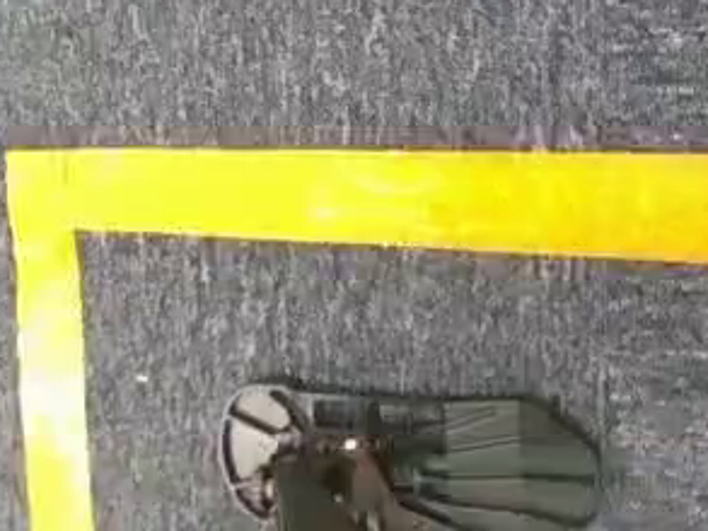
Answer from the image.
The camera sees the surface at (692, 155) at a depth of 387 mm.
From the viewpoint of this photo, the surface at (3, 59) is 453 mm away.
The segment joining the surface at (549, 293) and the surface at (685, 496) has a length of 86 mm.
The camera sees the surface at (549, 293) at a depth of 409 mm.
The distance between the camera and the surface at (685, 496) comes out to 407 mm.
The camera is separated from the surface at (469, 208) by 411 mm.
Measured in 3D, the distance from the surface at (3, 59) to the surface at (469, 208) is 220 mm.
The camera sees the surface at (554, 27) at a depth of 391 mm.
